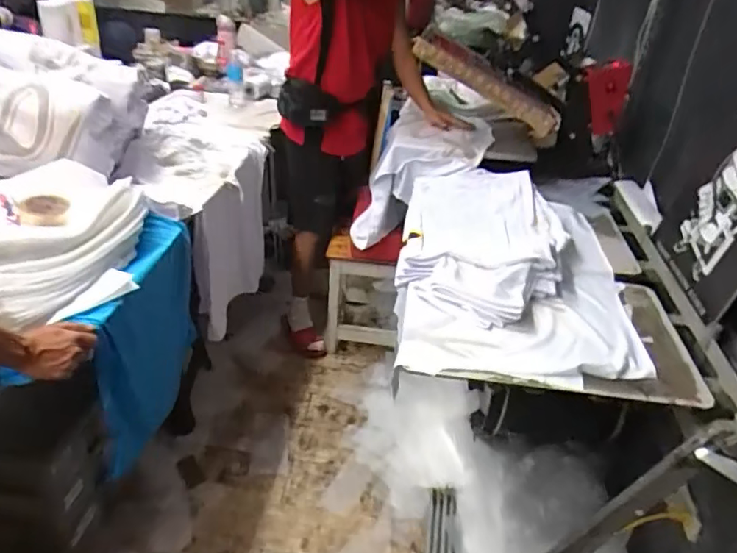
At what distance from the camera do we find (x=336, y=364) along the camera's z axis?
92.04 inches

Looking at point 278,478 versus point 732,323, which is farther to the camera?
point 278,478

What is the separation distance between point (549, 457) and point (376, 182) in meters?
1.076

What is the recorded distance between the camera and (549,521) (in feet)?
5.506

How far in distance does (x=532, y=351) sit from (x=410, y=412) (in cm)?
105.7

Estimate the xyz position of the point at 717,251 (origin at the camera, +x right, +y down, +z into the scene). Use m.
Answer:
(0.787, -0.057, 1.265)

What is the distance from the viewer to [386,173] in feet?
5.932

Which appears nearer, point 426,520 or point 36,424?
point 36,424

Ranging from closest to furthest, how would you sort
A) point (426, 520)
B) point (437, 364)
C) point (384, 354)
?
1. point (437, 364)
2. point (426, 520)
3. point (384, 354)

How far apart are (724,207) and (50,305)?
1.450 m

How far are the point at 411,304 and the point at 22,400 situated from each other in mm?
952

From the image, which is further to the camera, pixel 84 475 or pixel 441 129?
pixel 441 129

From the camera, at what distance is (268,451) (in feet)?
6.330

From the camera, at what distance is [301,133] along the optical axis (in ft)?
6.771

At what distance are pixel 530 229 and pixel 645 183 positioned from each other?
65.6 centimetres

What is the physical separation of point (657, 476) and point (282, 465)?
1.201 meters

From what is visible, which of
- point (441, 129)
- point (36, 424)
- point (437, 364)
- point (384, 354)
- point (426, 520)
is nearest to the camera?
point (437, 364)

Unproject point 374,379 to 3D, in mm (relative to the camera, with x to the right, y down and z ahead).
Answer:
(23, 420, 2298)

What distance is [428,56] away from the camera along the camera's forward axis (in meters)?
1.621

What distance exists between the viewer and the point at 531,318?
3.958 feet

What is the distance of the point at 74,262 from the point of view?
3.661ft

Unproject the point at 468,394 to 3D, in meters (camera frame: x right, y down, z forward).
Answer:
(0.375, 0.441, 2.096)

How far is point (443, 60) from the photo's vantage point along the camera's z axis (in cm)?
170.8
